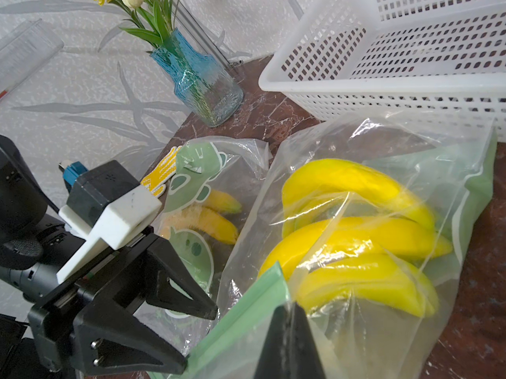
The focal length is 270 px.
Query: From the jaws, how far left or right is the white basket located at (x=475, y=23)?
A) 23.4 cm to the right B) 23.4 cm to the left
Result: A
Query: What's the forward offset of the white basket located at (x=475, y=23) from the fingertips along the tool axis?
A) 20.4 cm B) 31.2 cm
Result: B
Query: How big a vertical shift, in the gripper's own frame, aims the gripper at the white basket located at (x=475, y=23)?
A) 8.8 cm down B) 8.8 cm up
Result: B
